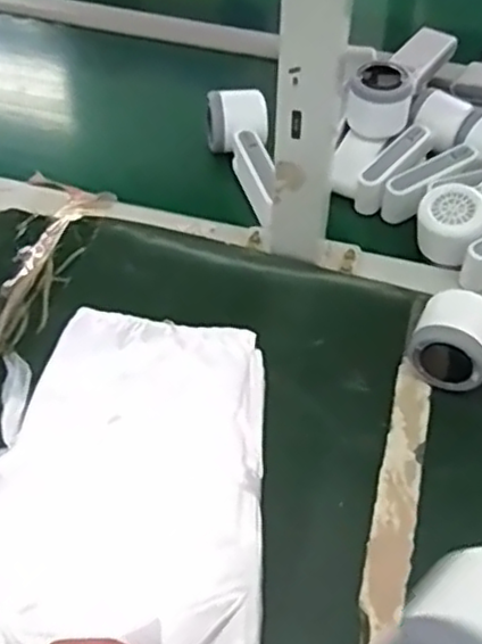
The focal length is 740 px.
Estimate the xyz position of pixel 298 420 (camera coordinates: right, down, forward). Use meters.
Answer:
(0.042, 0.069, 0.529)

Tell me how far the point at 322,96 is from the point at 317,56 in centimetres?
3.1

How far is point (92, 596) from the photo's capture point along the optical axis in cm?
39.7

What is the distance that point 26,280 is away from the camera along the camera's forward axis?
0.60 metres

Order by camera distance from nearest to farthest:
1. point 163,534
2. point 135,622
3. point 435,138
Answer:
1. point 135,622
2. point 163,534
3. point 435,138

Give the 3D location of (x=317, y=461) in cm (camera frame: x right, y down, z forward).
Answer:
(5.3, 9.5, 50.9)

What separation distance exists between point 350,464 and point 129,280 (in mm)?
229

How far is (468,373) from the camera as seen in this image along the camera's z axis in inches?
20.43

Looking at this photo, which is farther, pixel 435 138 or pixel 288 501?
pixel 435 138

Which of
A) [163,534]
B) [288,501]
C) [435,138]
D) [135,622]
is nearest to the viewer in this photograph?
[135,622]

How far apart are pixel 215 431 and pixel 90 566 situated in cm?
10.9

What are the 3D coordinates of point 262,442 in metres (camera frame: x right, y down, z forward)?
(0.015, 0.078, 0.488)

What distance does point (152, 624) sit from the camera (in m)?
0.37

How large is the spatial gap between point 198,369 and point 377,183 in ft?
0.85

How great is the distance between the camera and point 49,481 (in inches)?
17.56

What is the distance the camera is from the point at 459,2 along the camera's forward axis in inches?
47.20

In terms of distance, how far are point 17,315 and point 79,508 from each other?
0.652 feet

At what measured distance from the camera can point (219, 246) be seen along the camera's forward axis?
0.62m

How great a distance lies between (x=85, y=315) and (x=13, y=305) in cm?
8.6

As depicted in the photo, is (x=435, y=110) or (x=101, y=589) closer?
(x=101, y=589)

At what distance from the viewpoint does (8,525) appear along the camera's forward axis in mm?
433

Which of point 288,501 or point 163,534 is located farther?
point 288,501

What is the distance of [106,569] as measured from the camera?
40.5 centimetres
